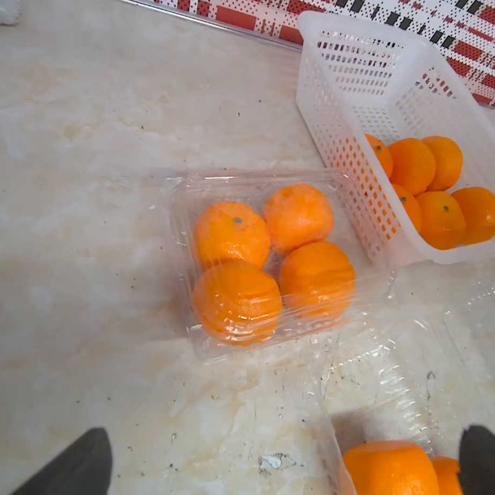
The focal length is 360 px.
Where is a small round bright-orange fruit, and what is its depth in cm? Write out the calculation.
Pixel: (298, 209)
Endpoints: (286, 187), (307, 243)
Size in pixels = √((307 − 286)² + (243 − 187)²) = 60 px
True size ≈ 5.6 cm
Distance = focal length × true size / size in pixels = 360 × 5.6 / 60 = 33.6 cm
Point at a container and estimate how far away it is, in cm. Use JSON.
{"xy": [198, 190], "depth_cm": 39.3}
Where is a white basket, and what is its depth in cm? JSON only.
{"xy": [376, 84], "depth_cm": 59.5}
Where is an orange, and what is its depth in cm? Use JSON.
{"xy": [391, 469], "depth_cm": 26.4}
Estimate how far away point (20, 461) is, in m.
0.24
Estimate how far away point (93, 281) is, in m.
0.31
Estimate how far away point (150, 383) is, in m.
0.29
